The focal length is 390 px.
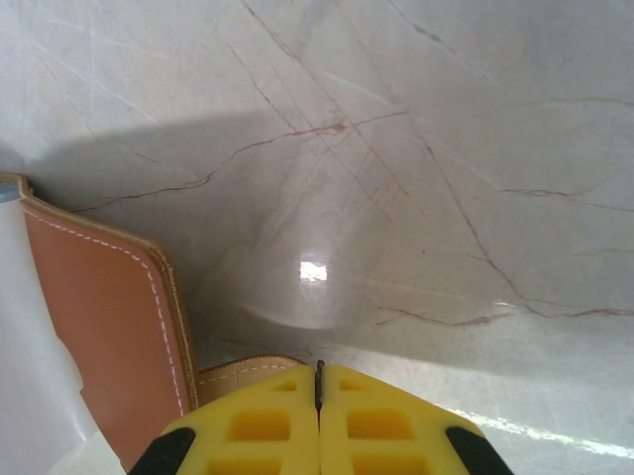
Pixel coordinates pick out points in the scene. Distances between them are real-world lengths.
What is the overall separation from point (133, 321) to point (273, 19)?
0.244ft

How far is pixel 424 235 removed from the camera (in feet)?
0.277

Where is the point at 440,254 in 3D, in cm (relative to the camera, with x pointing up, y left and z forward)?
(-0.3, -2.8, 8.5)

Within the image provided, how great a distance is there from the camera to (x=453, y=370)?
96 mm

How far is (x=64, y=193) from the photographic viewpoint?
4.55 inches

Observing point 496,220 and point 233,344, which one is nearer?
point 496,220

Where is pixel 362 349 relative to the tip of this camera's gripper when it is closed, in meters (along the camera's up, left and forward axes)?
(0.006, -0.012, 0.010)

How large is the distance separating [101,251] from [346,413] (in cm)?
6.5

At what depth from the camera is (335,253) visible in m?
0.093

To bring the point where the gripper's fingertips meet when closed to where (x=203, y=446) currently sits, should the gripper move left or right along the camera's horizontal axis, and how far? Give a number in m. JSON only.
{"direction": "left", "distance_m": 0.018}

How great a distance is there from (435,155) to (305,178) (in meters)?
0.028

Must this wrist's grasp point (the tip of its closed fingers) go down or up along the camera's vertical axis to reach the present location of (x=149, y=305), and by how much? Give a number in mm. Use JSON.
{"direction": "up", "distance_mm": 20}

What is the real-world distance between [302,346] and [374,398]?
0.131 feet

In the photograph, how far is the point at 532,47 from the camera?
0.065 m

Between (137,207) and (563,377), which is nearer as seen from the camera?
(563,377)

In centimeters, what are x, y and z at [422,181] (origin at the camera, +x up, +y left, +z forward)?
(1.2, -2.3, 8.0)

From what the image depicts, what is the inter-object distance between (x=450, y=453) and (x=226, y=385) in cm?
6.8

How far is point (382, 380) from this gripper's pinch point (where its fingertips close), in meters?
0.021

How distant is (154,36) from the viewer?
8.6 centimetres

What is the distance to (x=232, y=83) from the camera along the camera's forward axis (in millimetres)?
85

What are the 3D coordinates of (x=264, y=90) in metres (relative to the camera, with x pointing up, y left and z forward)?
(0.032, 0.010, 0.083)

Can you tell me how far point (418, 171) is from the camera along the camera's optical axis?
0.260 ft

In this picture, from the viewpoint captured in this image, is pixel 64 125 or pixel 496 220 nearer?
pixel 496 220

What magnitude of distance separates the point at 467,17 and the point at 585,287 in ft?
0.187

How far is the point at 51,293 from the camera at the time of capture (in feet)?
0.355
